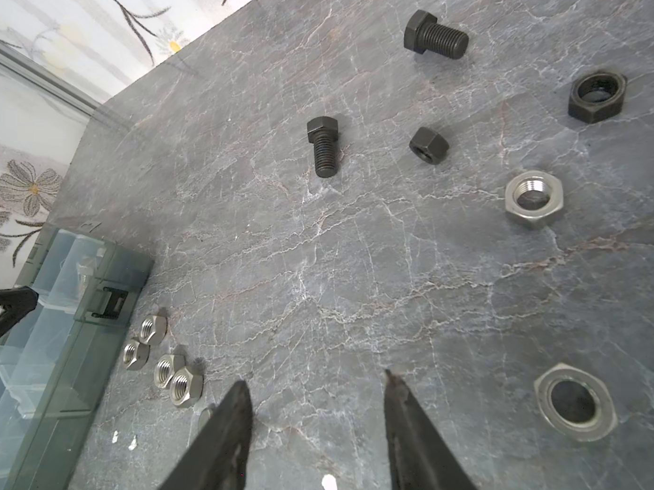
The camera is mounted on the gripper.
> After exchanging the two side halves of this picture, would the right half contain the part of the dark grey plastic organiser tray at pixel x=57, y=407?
yes
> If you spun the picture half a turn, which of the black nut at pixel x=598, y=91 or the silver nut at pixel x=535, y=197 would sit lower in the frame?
the black nut
